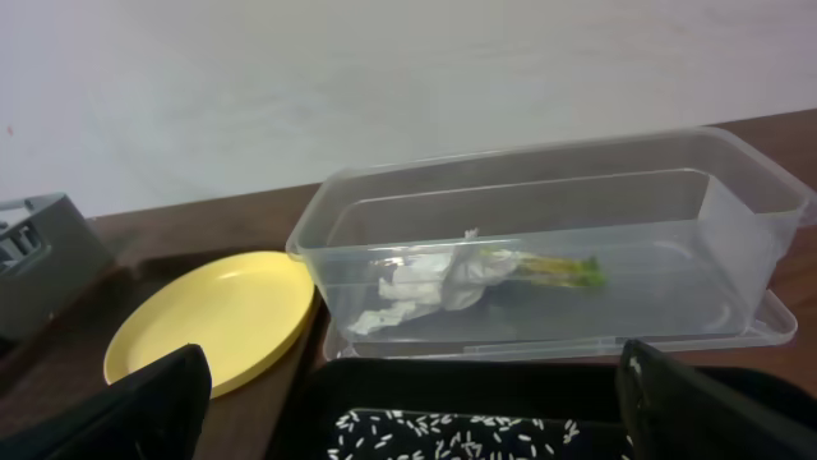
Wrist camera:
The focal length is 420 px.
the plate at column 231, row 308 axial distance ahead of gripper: 26.1 centimeters
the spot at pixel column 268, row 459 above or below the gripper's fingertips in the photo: below
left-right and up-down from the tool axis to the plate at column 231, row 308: left 17.1 centimeters and down 16.8 centimeters
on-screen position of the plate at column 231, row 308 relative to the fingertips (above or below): above
